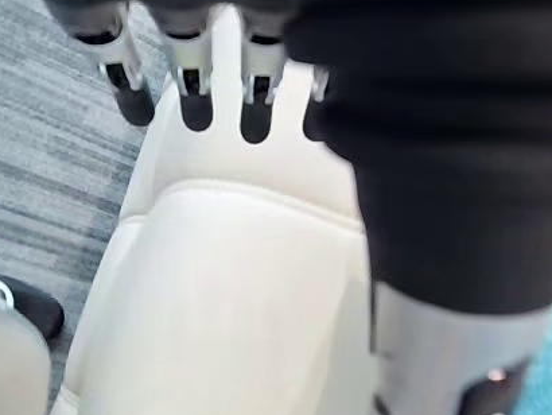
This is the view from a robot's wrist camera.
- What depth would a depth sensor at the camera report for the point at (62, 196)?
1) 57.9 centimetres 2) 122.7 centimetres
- 1)
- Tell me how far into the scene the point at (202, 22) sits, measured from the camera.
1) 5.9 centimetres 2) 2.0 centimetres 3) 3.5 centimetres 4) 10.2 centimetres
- 4)
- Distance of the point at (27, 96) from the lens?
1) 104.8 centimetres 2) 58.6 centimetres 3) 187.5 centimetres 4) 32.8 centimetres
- 2)
